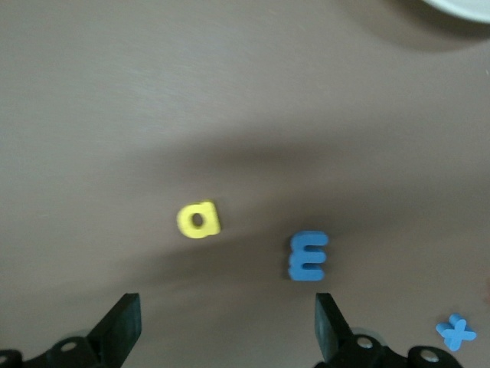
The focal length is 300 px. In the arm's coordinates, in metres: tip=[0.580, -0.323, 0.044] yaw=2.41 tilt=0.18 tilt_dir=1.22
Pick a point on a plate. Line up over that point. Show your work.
Plate: pixel (477, 13)
Going straight down, the gripper lands at: (228, 253)
Gap right in the image ≈ 0.151 m
Gap up in the image ≈ 0.154 m
Image right, in the arm's axes = (cos(yaw), sin(yaw)) = (cos(2.41), sin(2.41)) = (-0.744, 0.668)
Image up, in the arm's axes = (-sin(yaw), cos(yaw)) = (-0.668, -0.744)
Move = gap right × image right + gap up × image up = 0.151 × (-0.744, 0.668) + 0.154 × (-0.668, -0.744) = (-0.215, -0.014) m
Goal = tip + move = (0.580, -0.323) + (-0.215, -0.014) = (0.365, -0.337) m
Distance to move = √((-0.215)² + (-0.014)²) = 0.215 m
Lined up to begin with (within 0.02 m)? 0.215 ≥ 0.02, so no
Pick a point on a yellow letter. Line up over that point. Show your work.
Yellow letter: pixel (204, 208)
Going straight down, the gripper lands at: (228, 253)
Gap right in the image ≈ -0.015 m
Gap up in the image ≈ 0.038 m
Image right, in the arm's axes = (cos(yaw), sin(yaw)) = (cos(2.41), sin(2.41)) = (-0.744, 0.668)
Image up, in the arm's axes = (-sin(yaw), cos(yaw)) = (-0.668, -0.744)
Move = gap right × image right + gap up × image up = -0.015 × (-0.744, 0.668) + 0.038 × (-0.668, -0.744) = (-0.014, -0.038) m
Goal = tip + move = (0.580, -0.323) + (-0.014, -0.038) = (0.566, -0.361) m
Distance to move = √((-0.014)² + (-0.038)²) = 0.040 m
Lined up to begin with (within 0.02 m)? 0.040 ≥ 0.02, so no
